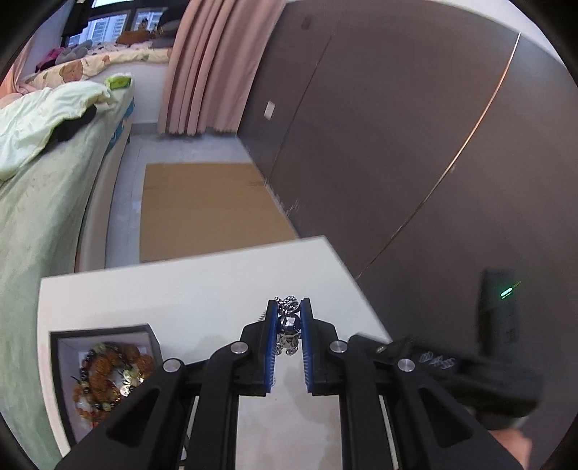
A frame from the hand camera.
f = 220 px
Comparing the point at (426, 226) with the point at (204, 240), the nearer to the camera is the point at (426, 226).
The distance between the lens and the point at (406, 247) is 23.6 in.
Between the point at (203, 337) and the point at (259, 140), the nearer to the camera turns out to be the point at (203, 337).
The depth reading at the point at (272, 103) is 43.6 in.
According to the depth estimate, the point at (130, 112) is 33.0 in from the camera.
